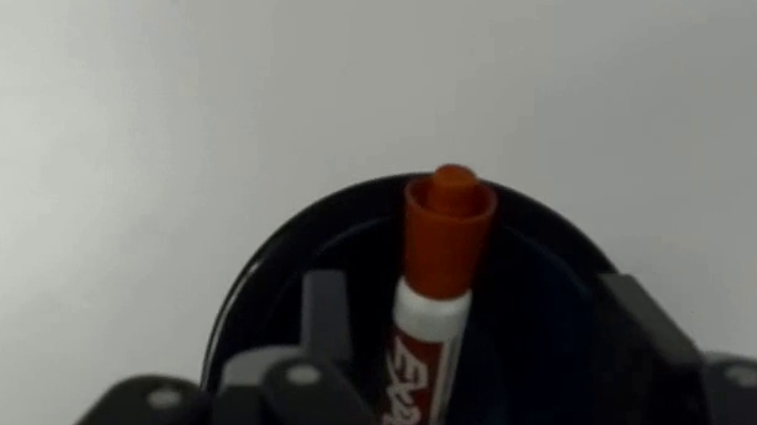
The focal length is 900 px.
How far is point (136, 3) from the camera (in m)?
0.302
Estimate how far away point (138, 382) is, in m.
0.119
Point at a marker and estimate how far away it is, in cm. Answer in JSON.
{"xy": [448, 197], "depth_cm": 18.5}
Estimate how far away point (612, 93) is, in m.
0.313
